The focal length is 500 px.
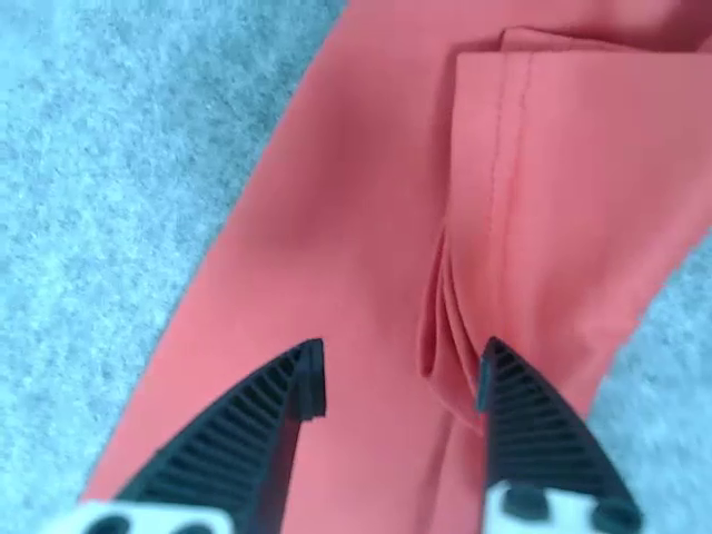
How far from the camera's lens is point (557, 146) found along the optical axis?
0.471ft

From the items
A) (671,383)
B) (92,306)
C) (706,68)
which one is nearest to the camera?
(706,68)

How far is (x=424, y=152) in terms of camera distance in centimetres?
16.1

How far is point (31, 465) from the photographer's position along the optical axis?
20.1 centimetres

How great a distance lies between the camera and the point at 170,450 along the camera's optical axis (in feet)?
0.295

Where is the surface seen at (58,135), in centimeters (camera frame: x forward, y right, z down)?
(18.0, -10.6, -4.7)

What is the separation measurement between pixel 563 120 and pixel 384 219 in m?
0.060

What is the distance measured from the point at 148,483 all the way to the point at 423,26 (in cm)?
14.3

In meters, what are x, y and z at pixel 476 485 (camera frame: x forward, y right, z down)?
(0.171, 0.042, 0.074)

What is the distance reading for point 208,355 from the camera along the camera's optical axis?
0.598 feet

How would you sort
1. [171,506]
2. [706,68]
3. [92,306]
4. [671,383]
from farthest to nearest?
1. [92,306]
2. [671,383]
3. [706,68]
4. [171,506]

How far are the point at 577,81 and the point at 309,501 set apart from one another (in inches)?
6.46

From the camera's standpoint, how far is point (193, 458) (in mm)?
89

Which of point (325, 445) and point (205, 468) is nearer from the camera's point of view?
point (205, 468)

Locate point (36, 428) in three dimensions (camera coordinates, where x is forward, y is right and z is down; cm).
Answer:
(19.8, -12.6, 6.3)

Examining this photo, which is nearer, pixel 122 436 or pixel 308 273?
pixel 308 273

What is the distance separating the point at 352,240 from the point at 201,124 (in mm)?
65

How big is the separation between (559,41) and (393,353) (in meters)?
0.109

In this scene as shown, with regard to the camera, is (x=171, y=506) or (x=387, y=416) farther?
(x=387, y=416)

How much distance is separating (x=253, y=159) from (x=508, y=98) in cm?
8.4

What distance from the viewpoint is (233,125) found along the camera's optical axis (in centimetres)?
17.0

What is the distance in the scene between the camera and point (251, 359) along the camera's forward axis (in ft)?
0.590

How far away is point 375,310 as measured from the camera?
0.558 ft
